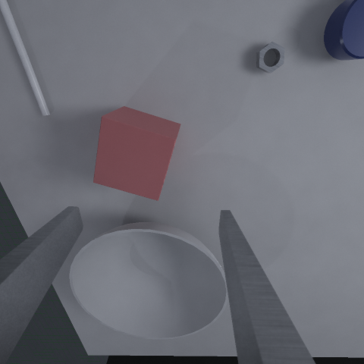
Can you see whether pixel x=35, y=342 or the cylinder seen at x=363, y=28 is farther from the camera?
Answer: pixel x=35, y=342
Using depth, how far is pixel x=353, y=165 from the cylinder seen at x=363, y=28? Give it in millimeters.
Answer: 122
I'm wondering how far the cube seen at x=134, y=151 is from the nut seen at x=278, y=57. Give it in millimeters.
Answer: 139
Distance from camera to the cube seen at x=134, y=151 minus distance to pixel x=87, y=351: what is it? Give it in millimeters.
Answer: -235
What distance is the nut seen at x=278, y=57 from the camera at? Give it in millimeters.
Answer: 179
